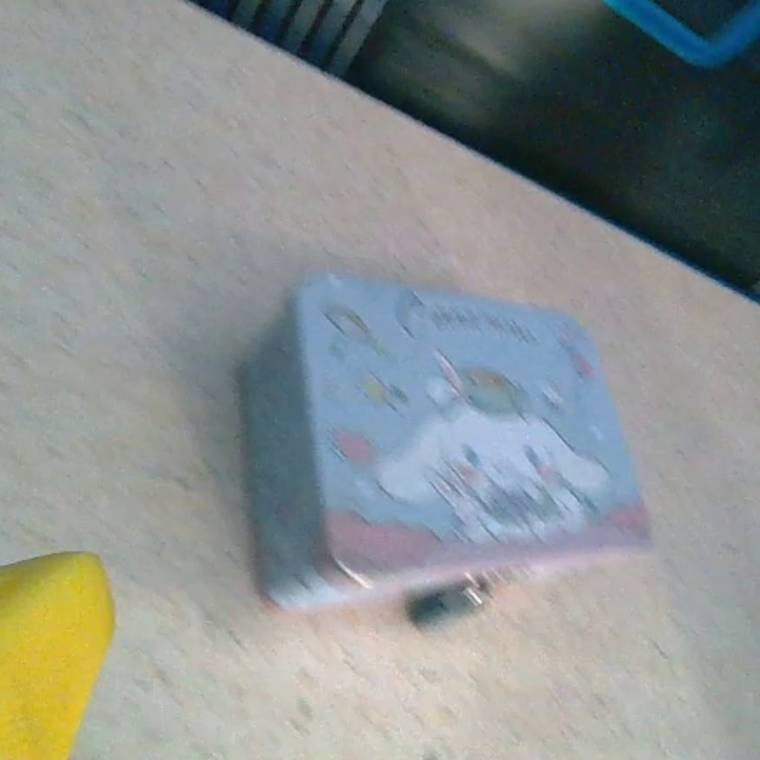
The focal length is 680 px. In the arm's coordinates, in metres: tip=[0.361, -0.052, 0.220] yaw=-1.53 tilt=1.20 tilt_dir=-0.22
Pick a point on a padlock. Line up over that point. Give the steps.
Padlock: at (454, 600)
Going straight down, the gripper lands at: (106, 738)
Offset right in the image ≈ 0.128 m
Offset up in the image ≈ 0.062 m
Image right, in the arm's axes = (cos(yaw), sin(yaw)) = (cos(-1.53), sin(-1.53)) = (0.041, -0.999)
Image up, in the arm's axes = (-sin(yaw), cos(yaw)) = (0.999, 0.041)
Move = offset right * image right + offset up * image up = 0.128 * (0.041, -0.999) + 0.062 * (0.999, 0.041) = (0.067, -0.125) m
New position = tip + move = (0.361, -0.052) + (0.067, -0.125) = (0.428, -0.177) m
Distance to move = sqrt(0.067^2 + (-0.125)^2) = 0.142 m
Lined up before the move (within 0.02 m)? 0.142 >= 0.02, so no
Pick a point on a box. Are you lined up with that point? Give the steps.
Box: at (449, 439)
Going straight down, the gripper lands at: (106, 738)
Offset right in the image ≈ 0.091 m
Offset up in the image ≈ 0.110 m
Image right, in the arm's axes = (cos(yaw), sin(yaw)) = (cos(-1.53), sin(-1.53)) = (0.041, -0.999)
Image up, in the arm's axes = (-sin(yaw), cos(yaw)) = (0.999, 0.041)
Move = offset right * image right + offset up * image up = 0.091 * (0.041, -0.999) + 0.110 * (0.999, 0.041) = (0.114, -0.086) m
New position = tip + move = (0.361, -0.052) + (0.114, -0.086) = (0.475, -0.138) m
Distance to move = sqrt(0.114^2 + (-0.086)^2) = 0.143 m
Lined up (within 0.02 m)? 0.143 >= 0.02, so no
